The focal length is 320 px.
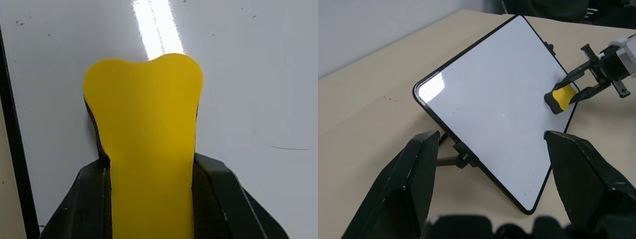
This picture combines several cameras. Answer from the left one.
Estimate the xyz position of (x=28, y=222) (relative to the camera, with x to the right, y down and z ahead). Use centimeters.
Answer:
(-4.3, 3.4, 9.9)

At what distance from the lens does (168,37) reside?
0.410 feet

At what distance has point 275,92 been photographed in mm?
125

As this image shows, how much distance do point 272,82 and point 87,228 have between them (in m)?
0.091

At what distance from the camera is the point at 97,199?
7.1 centimetres

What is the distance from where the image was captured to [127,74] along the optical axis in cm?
9.5

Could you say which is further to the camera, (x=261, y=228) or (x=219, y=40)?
(x=219, y=40)

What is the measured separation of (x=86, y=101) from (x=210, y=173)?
0.041 m

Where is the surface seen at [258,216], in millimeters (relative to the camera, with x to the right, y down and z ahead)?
(21, 21, 71)

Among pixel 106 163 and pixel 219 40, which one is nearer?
pixel 106 163

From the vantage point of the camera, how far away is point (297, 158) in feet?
0.400

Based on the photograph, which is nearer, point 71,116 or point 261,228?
point 261,228

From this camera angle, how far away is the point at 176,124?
9.4 centimetres

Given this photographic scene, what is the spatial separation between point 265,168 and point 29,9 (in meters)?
0.105

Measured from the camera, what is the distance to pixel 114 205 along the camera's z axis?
0.288 feet

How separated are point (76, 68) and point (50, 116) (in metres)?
0.020

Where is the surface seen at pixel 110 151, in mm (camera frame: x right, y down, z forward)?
(-14, 9, 90)

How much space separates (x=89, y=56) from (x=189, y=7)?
0.043 metres

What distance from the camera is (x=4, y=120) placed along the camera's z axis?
0.106m

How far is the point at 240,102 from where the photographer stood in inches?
4.80

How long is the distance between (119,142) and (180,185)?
0.021m
